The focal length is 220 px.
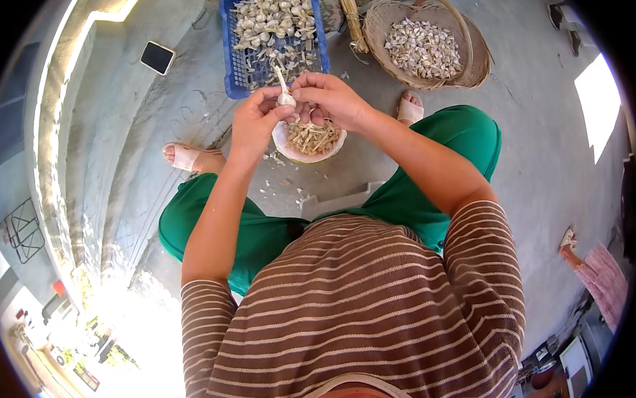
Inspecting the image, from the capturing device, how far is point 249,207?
604 mm

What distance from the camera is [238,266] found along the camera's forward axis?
0.397m

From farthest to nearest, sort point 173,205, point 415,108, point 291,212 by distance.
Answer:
point 291,212, point 415,108, point 173,205

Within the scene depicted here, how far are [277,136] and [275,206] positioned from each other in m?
0.378

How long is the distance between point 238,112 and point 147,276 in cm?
197.5

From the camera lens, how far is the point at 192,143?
680 millimetres

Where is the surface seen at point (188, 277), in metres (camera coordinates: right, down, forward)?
(-0.217, 0.129, 0.295)

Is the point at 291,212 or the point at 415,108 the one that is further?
the point at 291,212

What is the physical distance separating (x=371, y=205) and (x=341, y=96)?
27.8 cm

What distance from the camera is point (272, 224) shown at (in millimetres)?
487

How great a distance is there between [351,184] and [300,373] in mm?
761

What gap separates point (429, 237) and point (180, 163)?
2.494ft

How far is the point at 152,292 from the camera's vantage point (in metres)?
1.507

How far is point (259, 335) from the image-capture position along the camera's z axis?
0.641ft

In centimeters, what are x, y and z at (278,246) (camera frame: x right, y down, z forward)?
(-9.1, 11.1, 48.8)

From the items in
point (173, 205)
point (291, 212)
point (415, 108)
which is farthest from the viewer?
point (291, 212)

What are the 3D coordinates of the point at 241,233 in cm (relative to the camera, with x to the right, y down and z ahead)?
(-15.9, 7.1, 42.2)

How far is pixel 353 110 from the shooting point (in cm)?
28.1

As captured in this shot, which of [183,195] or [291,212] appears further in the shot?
[291,212]

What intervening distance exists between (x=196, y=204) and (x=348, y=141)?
0.609 meters

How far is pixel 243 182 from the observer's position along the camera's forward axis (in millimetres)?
303

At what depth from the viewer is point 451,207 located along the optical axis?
284mm
